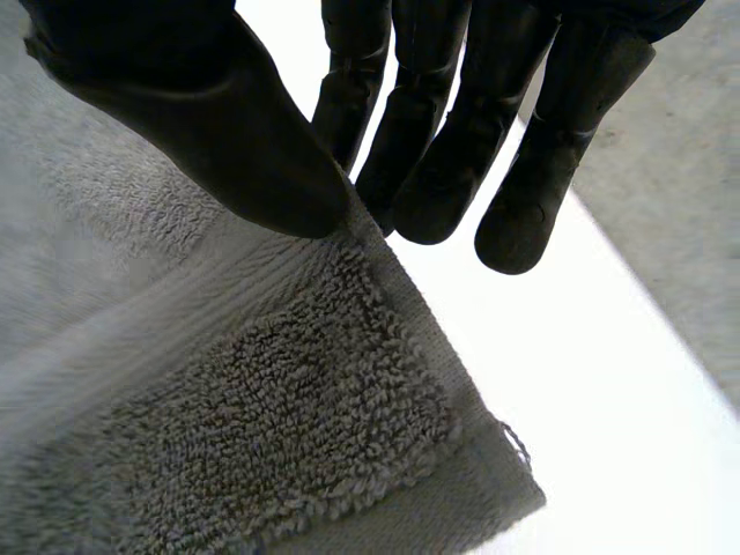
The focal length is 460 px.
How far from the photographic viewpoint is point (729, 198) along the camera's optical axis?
0.504 m

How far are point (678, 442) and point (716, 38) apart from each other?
1.387ft

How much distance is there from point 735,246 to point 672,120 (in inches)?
6.33

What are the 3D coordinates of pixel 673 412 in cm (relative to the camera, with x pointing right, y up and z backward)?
(33.3, -15.0, -48.8)

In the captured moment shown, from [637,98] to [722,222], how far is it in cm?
17.3

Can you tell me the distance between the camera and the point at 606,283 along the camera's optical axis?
54.8cm

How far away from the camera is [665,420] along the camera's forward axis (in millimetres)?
474

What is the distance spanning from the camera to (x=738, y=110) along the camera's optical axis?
0.478 meters

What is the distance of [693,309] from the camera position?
56.2 centimetres

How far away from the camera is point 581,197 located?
0.617 meters

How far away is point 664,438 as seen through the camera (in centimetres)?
45.7

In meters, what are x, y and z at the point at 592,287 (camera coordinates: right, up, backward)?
(0.265, -0.016, -0.530)

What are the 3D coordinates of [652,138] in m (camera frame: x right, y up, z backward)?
(0.343, 0.162, -0.539)

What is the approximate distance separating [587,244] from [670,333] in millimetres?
149

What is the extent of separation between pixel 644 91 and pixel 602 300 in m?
0.250

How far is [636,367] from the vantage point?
0.496 m

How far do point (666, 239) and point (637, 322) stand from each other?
0.112 meters

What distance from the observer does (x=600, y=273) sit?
0.554 meters
